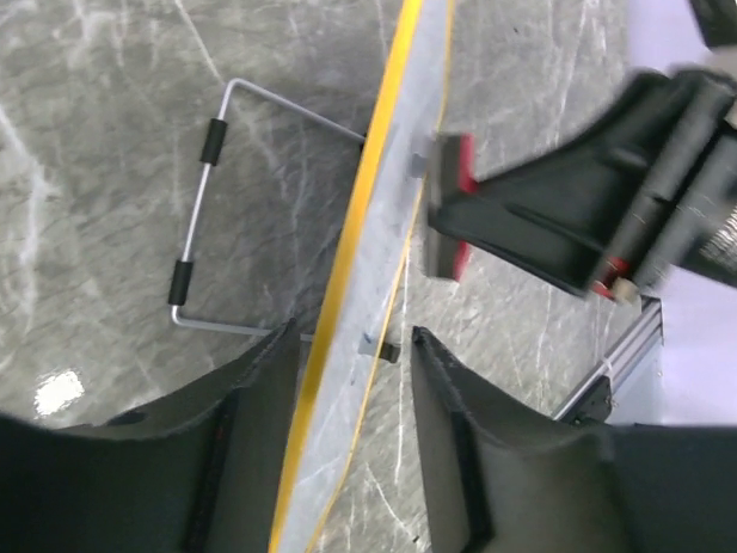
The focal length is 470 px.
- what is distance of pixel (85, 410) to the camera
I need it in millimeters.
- 262 mm from the camera.
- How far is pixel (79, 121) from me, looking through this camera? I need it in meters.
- Close to 0.240 m.
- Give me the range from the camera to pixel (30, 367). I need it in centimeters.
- Around 24.3 cm.
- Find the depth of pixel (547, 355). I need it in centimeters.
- Approximately 56.2 cm.
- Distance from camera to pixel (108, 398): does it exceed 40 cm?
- No.
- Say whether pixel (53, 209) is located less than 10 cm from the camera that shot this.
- No.
